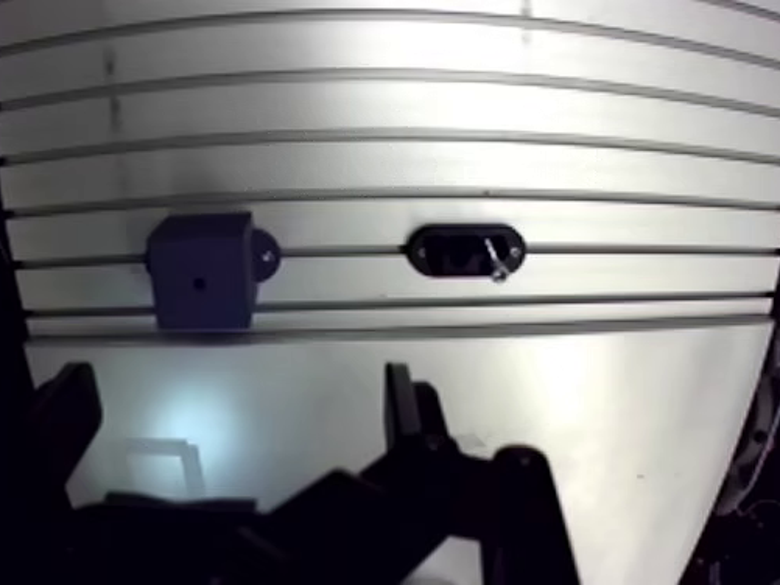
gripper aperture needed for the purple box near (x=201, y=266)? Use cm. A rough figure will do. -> 8 cm
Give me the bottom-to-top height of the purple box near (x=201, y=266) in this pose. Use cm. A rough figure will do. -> 7 cm
